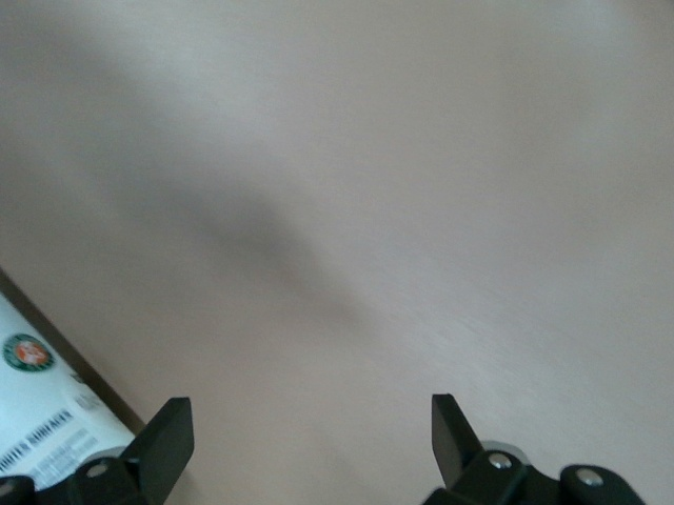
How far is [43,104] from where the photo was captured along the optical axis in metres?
0.292

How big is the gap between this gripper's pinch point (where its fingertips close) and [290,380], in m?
0.134

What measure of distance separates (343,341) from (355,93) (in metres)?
0.179

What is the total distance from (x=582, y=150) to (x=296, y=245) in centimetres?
21.9

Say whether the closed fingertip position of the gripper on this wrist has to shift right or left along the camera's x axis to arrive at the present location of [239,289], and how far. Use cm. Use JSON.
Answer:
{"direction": "left", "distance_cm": 6.1}

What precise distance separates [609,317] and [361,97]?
0.787 ft

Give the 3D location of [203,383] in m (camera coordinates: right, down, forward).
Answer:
(-0.097, 0.093, 0.291)

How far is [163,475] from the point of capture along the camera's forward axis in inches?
4.88

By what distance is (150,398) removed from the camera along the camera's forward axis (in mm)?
291

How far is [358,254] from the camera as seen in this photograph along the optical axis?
0.293 m

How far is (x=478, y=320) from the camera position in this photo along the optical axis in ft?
0.960

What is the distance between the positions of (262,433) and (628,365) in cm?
26.9

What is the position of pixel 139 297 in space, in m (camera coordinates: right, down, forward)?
(-0.143, 0.031, 0.291)

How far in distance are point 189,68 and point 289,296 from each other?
7.07 inches

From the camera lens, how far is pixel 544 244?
11.54 inches

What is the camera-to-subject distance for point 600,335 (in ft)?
0.960

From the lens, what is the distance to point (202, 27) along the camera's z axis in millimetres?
293

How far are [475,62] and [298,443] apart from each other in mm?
303

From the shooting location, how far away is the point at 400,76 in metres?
0.293

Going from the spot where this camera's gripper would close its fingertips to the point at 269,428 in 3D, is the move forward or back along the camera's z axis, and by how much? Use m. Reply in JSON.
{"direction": "forward", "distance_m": 0.127}

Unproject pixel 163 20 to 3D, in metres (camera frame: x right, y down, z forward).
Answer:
(-0.127, -0.170, 0.293)

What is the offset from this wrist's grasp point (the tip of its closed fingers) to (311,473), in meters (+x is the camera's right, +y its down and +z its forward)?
(-0.010, 0.098, 0.127)
